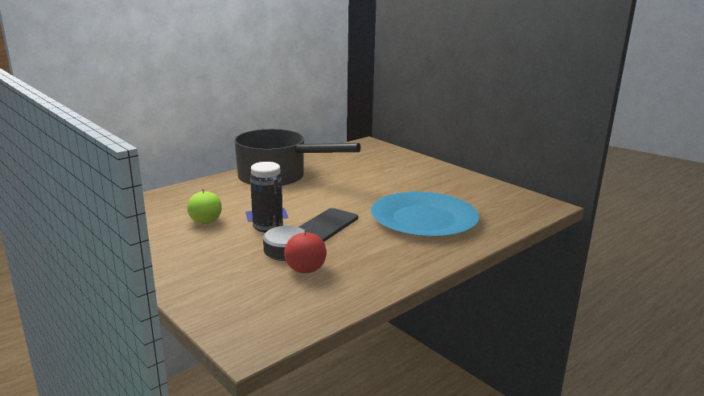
What's the range from the camera to the surface at (575, 265)?
[A] 36 centimeters [B] 141 centimeters [C] 90 centimeters [D] 57 centimeters
Answer:
[B] 141 centimeters
The phone near (329, 223) — depth?
[A] 29 centimeters [B] 59 centimeters [C] 122 centimeters [D] 14 centimeters
Answer:
[C] 122 centimeters
Please report the distance between the lens and the surface at (459, 175).
[A] 57 centimeters [B] 152 centimeters [C] 93 centimeters [D] 35 centimeters
Answer:
[B] 152 centimeters
The surface at (431, 152) is further than the pot near (281, 156) by how much?
[A] 39 centimeters [B] 56 centimeters [C] 27 centimeters [D] 80 centimeters
Answer:
[C] 27 centimeters
depth from camera for the plate near (425, 213)
[A] 254 centimeters [B] 128 centimeters
Answer:
[B] 128 centimeters
Which one is more in the foreground, the jar near (266, 195) or the surface at (273, 142)?
[A] the surface at (273, 142) [B] the jar near (266, 195)
Answer:
[B] the jar near (266, 195)
Say the depth of the surface at (328, 230).
[A] 57 centimeters [B] 249 centimeters [C] 119 centimeters [D] 27 centimeters
Answer:
[C] 119 centimeters
